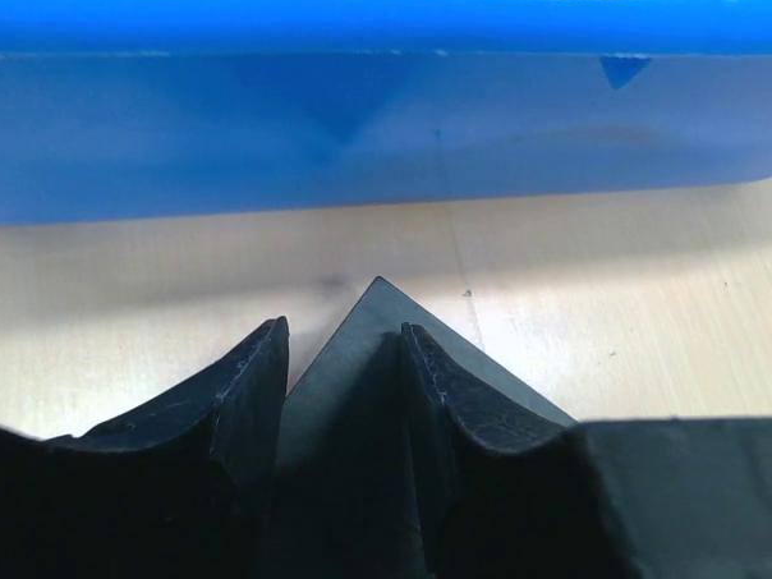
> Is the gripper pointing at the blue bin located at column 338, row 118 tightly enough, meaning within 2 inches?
no
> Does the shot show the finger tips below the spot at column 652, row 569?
no
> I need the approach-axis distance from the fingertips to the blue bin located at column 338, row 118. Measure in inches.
0.6 inches
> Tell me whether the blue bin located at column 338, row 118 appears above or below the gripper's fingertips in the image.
above
